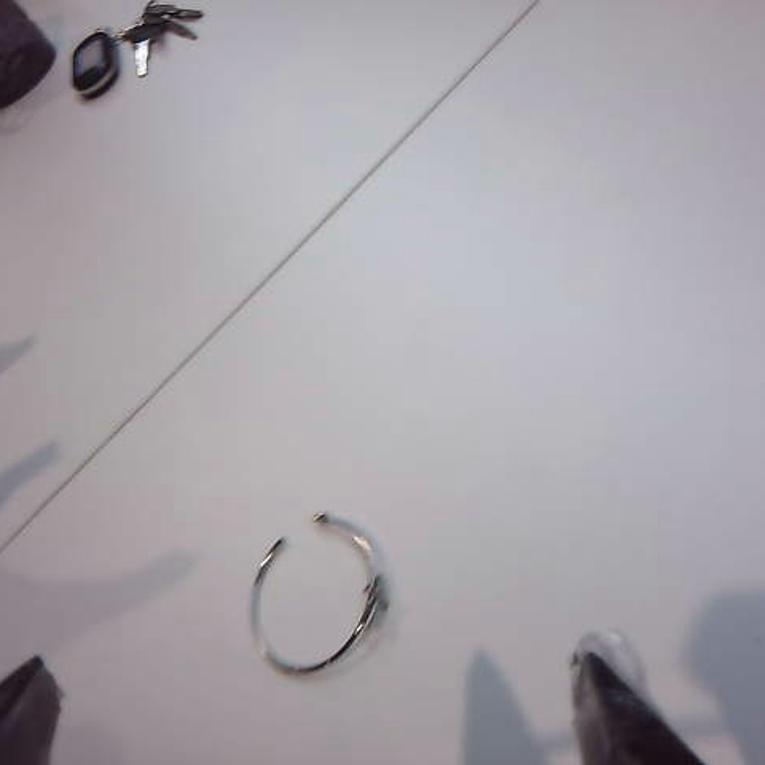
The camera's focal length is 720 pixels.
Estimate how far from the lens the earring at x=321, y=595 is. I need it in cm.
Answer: roughly 26.5cm
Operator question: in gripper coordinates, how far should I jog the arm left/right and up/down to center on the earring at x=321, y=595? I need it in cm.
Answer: 1.8cm left and 12.4cm down
